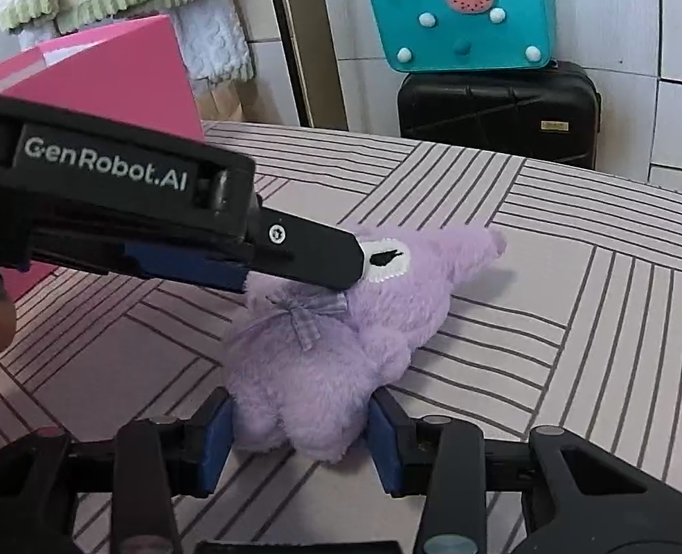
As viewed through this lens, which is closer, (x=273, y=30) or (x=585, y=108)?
(x=585, y=108)

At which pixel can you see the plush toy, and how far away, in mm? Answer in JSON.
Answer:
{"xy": [331, 357], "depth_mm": 147}

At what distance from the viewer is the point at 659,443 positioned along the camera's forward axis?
5.57 inches

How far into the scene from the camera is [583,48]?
2.819 feet

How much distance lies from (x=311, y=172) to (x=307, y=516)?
223 millimetres

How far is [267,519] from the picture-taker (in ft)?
0.472

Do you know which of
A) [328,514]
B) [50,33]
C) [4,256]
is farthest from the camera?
[50,33]

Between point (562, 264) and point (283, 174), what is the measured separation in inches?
7.15

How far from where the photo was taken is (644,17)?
75.9 centimetres

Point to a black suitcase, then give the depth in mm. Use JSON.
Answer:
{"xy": [498, 108], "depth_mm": 793}

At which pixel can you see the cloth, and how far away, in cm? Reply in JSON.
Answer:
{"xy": [615, 323], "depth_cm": 18.7}

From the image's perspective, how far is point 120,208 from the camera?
9.6 centimetres

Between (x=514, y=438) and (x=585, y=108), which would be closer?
(x=514, y=438)

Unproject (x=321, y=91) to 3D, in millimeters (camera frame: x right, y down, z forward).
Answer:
(-42, -452, 1207)

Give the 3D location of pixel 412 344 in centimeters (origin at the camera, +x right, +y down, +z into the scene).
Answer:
(2.3, 2.2, 16.7)

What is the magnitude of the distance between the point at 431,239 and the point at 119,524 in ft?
0.504

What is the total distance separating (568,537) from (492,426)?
106 mm

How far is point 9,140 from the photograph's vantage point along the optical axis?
83 mm

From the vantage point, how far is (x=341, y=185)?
30.1 cm

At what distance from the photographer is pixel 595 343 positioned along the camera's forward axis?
18.1cm

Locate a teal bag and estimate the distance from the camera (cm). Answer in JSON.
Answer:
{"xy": [463, 11], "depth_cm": 74.5}
